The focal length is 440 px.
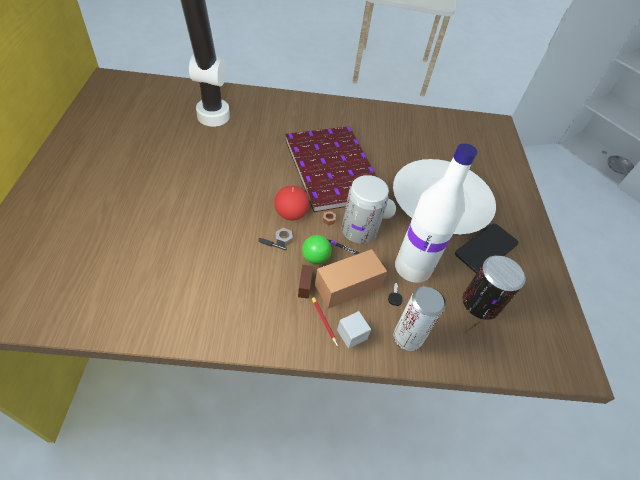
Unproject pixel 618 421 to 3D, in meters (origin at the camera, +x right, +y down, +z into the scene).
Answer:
(0.935, 0.569, 1.368)

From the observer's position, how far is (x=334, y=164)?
1.02 m

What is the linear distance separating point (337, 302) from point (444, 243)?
21.8 centimetres

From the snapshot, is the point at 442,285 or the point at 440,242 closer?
the point at 440,242

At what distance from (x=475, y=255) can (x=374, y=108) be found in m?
0.53

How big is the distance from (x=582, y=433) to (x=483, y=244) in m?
0.85

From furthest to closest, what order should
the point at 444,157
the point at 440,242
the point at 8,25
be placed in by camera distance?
the point at 444,157
the point at 8,25
the point at 440,242

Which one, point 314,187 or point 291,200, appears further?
point 314,187

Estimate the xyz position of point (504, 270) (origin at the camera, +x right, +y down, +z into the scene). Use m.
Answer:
(0.318, 0.053, 0.753)

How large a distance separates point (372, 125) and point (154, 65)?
168.8cm

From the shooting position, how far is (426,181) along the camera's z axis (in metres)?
1.03

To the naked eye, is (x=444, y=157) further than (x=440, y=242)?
Yes

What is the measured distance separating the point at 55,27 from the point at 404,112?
2.863ft

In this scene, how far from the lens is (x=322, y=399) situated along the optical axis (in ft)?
4.34

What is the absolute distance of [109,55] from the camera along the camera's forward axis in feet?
7.73

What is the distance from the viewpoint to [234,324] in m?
0.76

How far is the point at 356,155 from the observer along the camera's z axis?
3.434 feet

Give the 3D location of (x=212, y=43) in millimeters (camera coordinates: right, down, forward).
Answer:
(-231, -422, 939)

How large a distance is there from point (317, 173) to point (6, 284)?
634mm

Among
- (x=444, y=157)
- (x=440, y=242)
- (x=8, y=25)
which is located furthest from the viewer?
(x=444, y=157)

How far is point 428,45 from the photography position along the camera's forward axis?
8.401ft

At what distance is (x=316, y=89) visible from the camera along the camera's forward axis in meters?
2.34

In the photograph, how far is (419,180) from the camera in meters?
1.03
